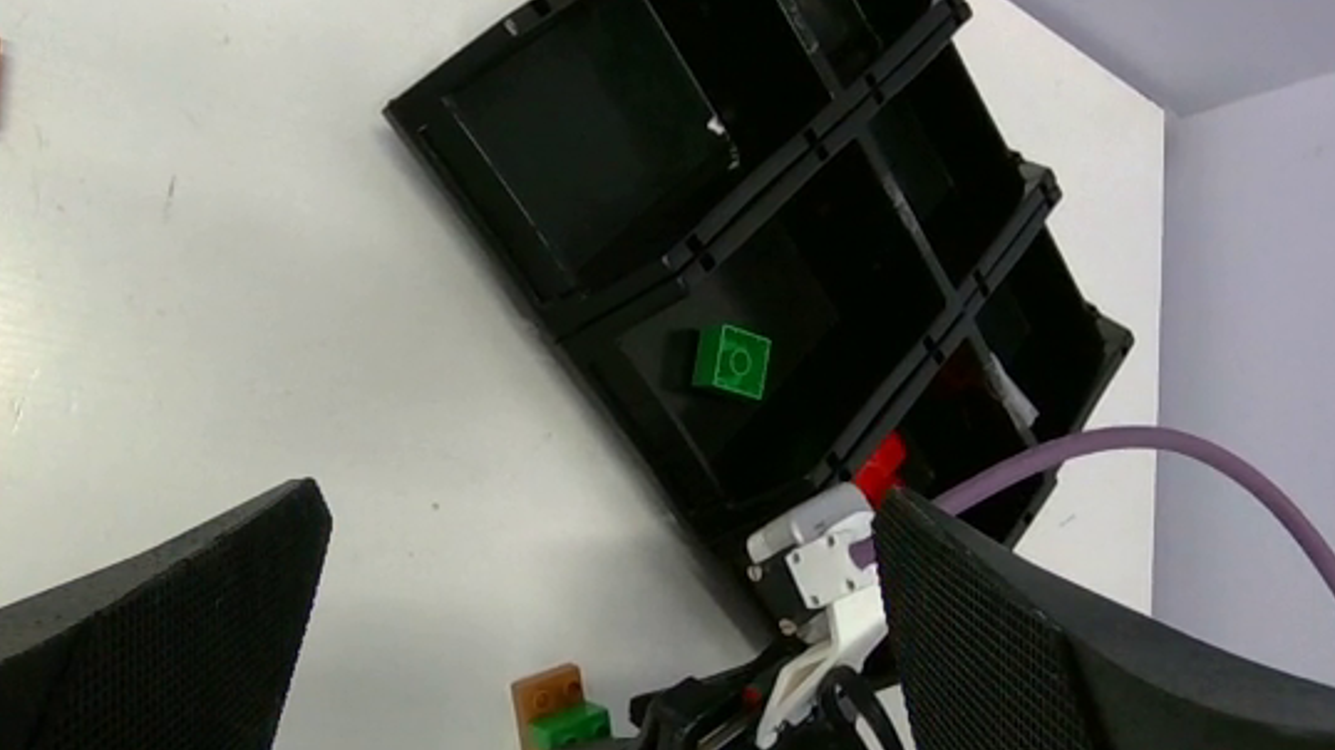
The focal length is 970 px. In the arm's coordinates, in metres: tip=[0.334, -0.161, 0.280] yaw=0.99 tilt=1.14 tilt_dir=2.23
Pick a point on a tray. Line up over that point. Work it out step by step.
Tray: pixel (591, 132)
Spot straight below the gripper: (210, 515)
Error right in the image ≈ 0.158 m
Error up in the image ≈ 0.188 m
Image right, in the arm's axes = (cos(yaw), sin(yaw)) = (cos(0.99), sin(0.99)) = (0.549, 0.836)
Image up, in the arm's axes = (-sin(yaw), cos(yaw)) = (-0.836, 0.549)
Move = error right * image right + error up * image up = 0.158 * (0.549, 0.836) + 0.188 * (-0.836, 0.549) = (-0.070, 0.235) m
Target = tip + move = (0.334, -0.161) + (-0.070, 0.235) = (0.264, 0.074) m
Distance to move = sqrt((-0.070)^2 + 0.235^2) = 0.245 m
Lined up to begin with (within 0.02 m)? 0.245 >= 0.02, so no
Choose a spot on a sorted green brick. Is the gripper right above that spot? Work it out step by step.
Sorted green brick: pixel (730, 356)
Spot straight below the gripper: (210, 515)
Error right in the image ≈ 0.233 m
Error up in the image ≈ 0.084 m
Image right, in the arm's axes = (cos(yaw), sin(yaw)) = (cos(0.99), sin(0.99)) = (0.549, 0.836)
Image up, in the arm's axes = (-sin(yaw), cos(yaw)) = (-0.836, 0.549)
Move = error right * image right + error up * image up = 0.233 * (0.549, 0.836) + 0.084 * (-0.836, 0.549) = (0.058, 0.241) m
Target = tip + move = (0.334, -0.161) + (0.058, 0.241) = (0.392, 0.080) m
Distance to move = sqrt(0.058^2 + 0.241^2) = 0.248 m
Lined up (within 0.02 m)? 0.248 >= 0.02, so no
